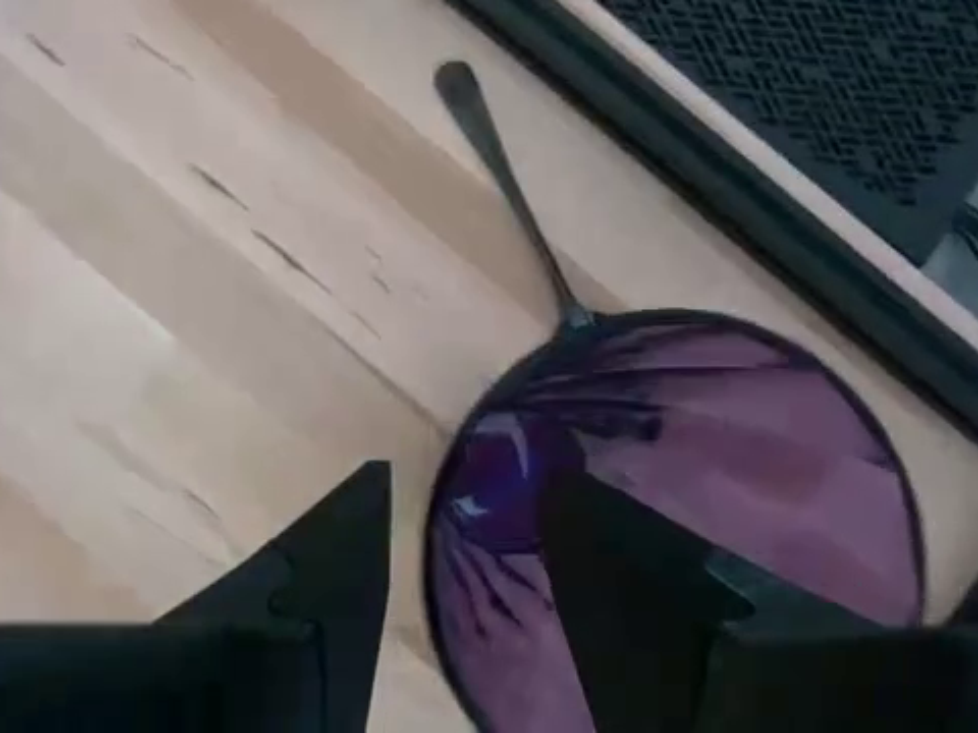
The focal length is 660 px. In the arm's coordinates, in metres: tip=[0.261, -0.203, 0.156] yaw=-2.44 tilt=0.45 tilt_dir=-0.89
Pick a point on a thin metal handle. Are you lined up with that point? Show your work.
Thin metal handle: at (453, 80)
Spot straight below the gripper: (423, 450)
Offset right in the image ≈ 0.012 m
Offset up in the image ≈ 0.157 m
Image right, in the arm's axes = (cos(yaw), sin(yaw)) = (cos(-2.44), sin(-2.44)) = (-0.764, -0.645)
Image up, in the arm's axes = (-sin(yaw), cos(yaw)) = (0.645, -0.764)
Move = offset right × image right + offset up × image up = 0.012 × (-0.764, -0.645) + 0.157 × (0.645, -0.764) = (0.092, -0.128) m
Target = tip + move = (0.261, -0.203) + (0.092, -0.128) = (0.353, -0.331) m
Length of the move = √(0.092² + (-0.128)²) = 0.158 m
Lined up (within 0.02 m)? 0.158 ≥ 0.02, so no
